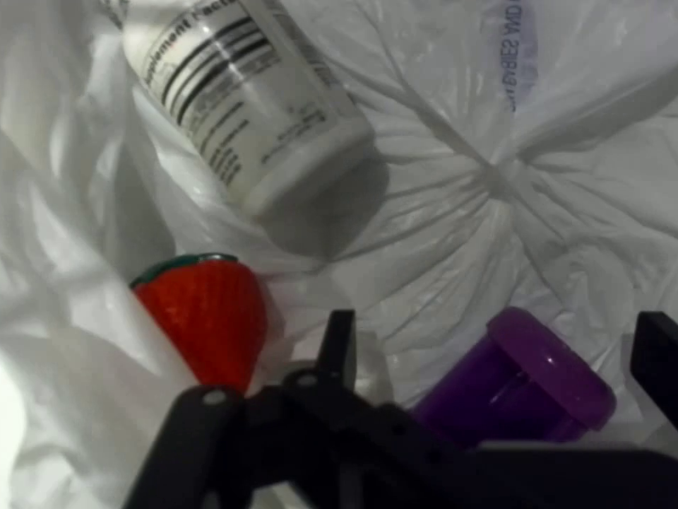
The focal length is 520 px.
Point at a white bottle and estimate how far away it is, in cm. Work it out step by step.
Position in the image: (232, 69)
Edge pixels: (179, 127), (302, 33)
Span in the image = sqrt((302 - 179)^2 + (127 - 33)^2) = 155 px
Real span: about 4.2 cm
Depth = focal length * real span / span in the image = 520 * 4.2 / 155 = 14.1 cm
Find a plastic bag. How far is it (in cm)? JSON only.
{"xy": [511, 209], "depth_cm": 17.6}
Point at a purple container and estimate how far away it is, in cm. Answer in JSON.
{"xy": [473, 407], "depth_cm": 15.4}
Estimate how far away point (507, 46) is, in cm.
16.6
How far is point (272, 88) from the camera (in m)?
0.13
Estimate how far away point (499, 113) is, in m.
0.17
